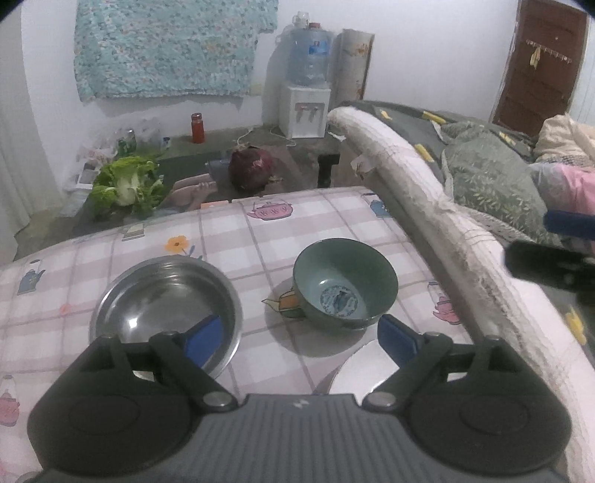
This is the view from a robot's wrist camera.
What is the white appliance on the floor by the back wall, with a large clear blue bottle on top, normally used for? Dispensing drinking water
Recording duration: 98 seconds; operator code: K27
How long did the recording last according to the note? The recording lasted 98 seconds.
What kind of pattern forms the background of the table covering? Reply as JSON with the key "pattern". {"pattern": "checked"}
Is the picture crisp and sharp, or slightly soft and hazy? Slightly soft and hazy
